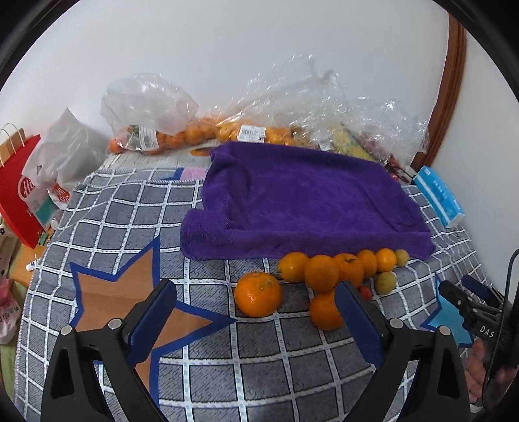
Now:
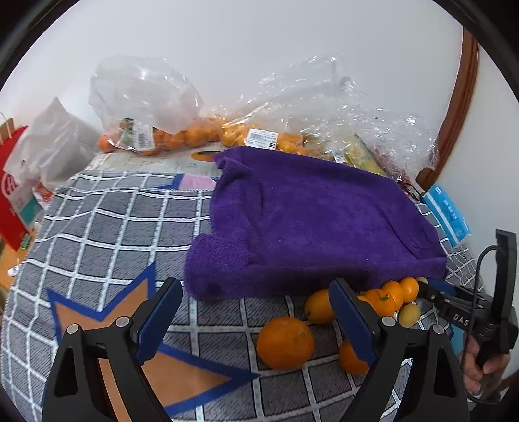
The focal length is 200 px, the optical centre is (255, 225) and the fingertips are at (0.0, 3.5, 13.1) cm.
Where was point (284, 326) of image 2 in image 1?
[254, 277]
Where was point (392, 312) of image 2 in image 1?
[362, 276]
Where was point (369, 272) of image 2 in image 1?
[342, 241]
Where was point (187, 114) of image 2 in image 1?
[182, 118]
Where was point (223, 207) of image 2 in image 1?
[211, 190]
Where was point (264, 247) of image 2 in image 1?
[245, 220]
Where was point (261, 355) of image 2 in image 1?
[237, 303]
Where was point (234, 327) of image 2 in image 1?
[218, 280]
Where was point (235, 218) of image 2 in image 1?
[221, 197]
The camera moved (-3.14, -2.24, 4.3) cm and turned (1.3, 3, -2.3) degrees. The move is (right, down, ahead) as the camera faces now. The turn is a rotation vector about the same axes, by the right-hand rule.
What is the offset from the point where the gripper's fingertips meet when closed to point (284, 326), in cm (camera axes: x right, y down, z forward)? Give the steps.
Match in image 1: (254, 277)
Lens distortion: too large to triangulate
Estimated depth ≈ 12.6 cm
Right of the camera ≈ 2.0 cm
Down from the camera ≈ 7.0 cm
Offset = (right, down, depth) − fingertips = (2.0, 7.0, 12.6) − (0.0, 3.5, 13.1) = (2.0, 3.5, -0.5) cm
Between the fingers? no
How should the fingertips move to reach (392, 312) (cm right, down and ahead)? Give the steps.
Match in image 1: (362, 276)
Lens distortion: too large to triangulate
Estimated depth ≈ 13.8 cm
Right of the camera ≈ 12.5 cm
Down from the camera ≈ 7.9 cm
Offset = (right, down, depth) − fingertips = (12.5, 7.9, 13.8) − (0.0, 3.5, 13.1) = (12.5, 4.4, 0.7) cm
Between the fingers? no
